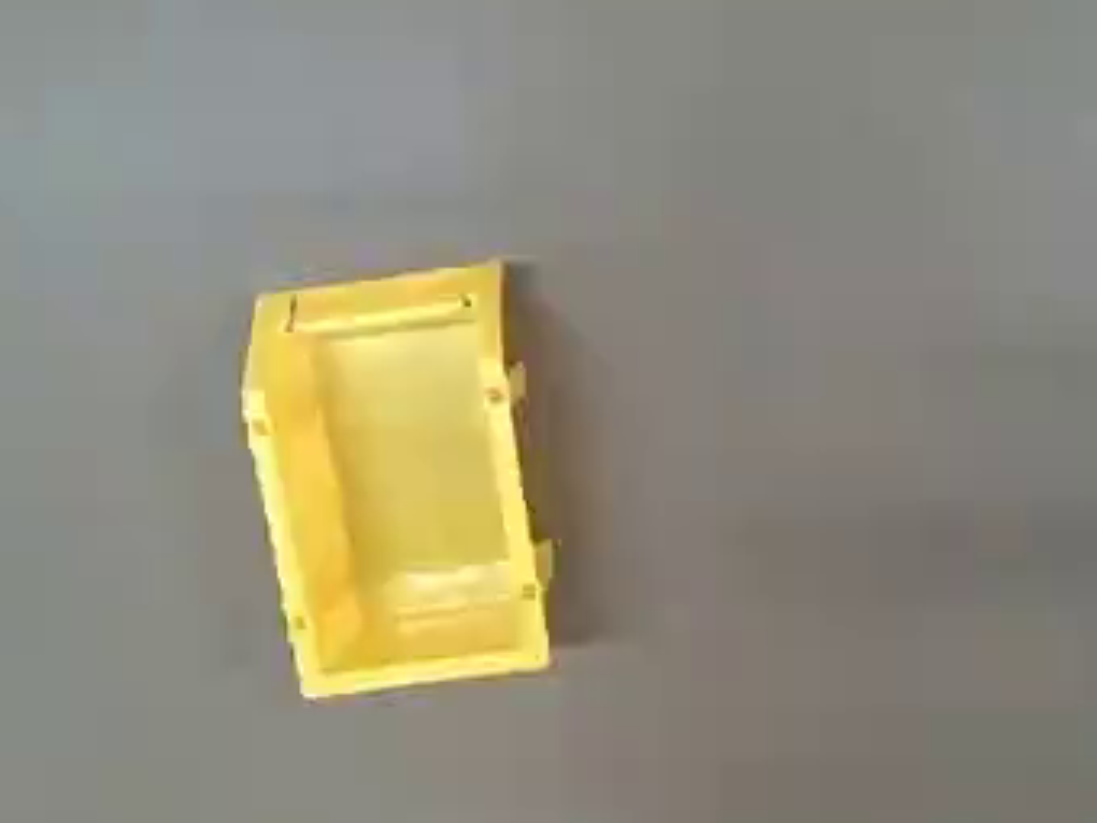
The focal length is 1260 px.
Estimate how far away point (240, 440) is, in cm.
61.6
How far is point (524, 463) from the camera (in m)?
0.62
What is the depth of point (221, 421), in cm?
61.4
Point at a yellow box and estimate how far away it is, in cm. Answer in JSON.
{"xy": [382, 392], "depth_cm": 61.0}
